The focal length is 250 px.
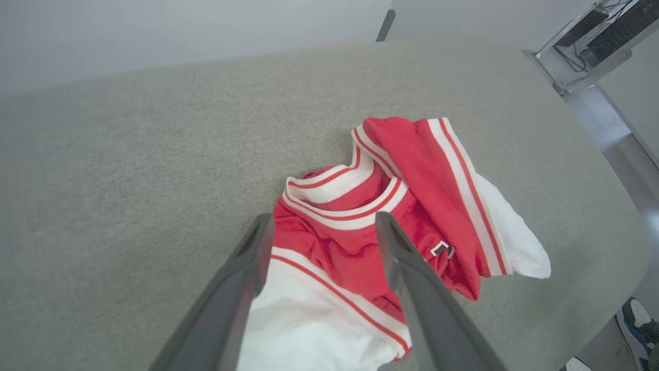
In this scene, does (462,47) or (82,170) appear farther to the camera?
(462,47)

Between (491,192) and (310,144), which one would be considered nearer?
(491,192)

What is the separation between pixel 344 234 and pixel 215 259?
0.111 meters

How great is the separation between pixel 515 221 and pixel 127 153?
1.148ft

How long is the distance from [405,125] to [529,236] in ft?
0.457

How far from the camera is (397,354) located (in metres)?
0.175

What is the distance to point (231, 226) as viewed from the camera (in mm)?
222

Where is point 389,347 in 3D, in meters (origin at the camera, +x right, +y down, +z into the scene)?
(0.043, 0.108, 0.177)

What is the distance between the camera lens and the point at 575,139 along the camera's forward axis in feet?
1.360

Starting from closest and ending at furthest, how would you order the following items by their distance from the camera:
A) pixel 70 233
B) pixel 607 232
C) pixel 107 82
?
pixel 70 233, pixel 107 82, pixel 607 232

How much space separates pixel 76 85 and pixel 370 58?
36.0 cm

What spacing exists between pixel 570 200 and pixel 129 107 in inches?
22.57

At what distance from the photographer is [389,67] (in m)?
0.364

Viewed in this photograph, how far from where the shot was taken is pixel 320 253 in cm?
20.7

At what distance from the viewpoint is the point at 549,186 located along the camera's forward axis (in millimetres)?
346

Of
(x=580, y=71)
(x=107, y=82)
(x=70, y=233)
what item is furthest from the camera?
(x=580, y=71)

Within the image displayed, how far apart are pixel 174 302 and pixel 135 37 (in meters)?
0.421

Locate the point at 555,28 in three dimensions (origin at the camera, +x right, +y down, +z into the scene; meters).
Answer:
(0.971, -0.725, 1.016)

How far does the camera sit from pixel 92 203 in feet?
0.676

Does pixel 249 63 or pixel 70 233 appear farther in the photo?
pixel 249 63

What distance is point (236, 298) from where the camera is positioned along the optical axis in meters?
0.070

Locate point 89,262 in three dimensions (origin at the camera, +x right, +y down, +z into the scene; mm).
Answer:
(-191, 52, 189)

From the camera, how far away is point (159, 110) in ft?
0.843
